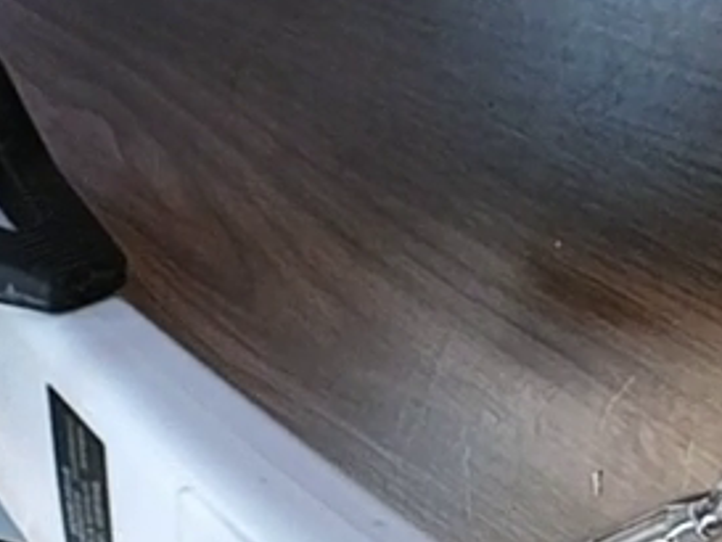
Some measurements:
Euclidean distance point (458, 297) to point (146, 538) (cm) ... 16.3
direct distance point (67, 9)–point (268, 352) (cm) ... 24.0
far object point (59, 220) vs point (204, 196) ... point (204, 196)
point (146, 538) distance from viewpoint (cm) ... 10.3
